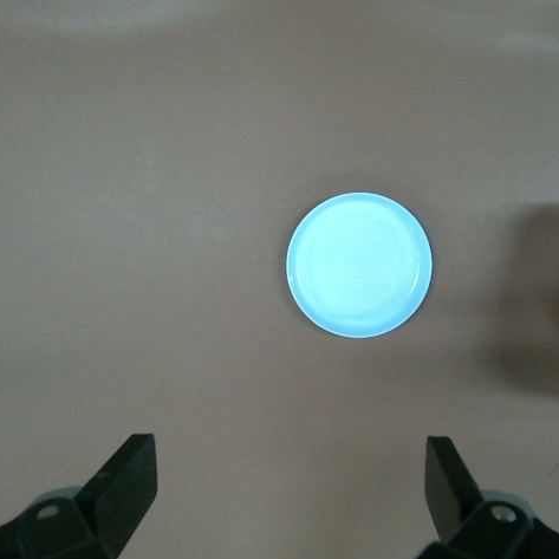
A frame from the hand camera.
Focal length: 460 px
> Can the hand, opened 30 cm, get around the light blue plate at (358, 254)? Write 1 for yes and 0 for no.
1
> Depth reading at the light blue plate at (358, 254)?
About 60.0 cm.
